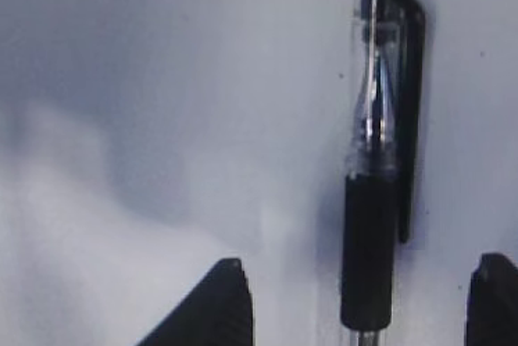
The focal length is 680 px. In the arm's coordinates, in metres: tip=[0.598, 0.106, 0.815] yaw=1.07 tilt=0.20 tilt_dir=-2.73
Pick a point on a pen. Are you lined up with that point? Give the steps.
Pen: pixel (371, 216)
Where the gripper would land: (361, 251)
Offset right in the picture ≈ 0.002 m
Offset up in the picture ≈ 0.008 m
Picture right, in the arm's axes = (cos(yaw), sin(yaw)) = (cos(1.07), sin(1.07)) = (0.480, 0.877)
Picture up, in the arm's axes = (-sin(yaw), cos(yaw)) = (-0.877, 0.480)
Move = offset right × picture right + offset up × picture up = 0.002 × (0.480, 0.877) + 0.008 × (-0.877, 0.480) = (-0.006, 0.006) m
New position = tip + move = (0.598, 0.106) + (-0.006, 0.006) = (0.592, 0.112) m
Distance to move = √((-0.006)² + 0.006²) = 0.008 m
Lined up (within 0.02 m)? 0.008 < 0.02, so yes
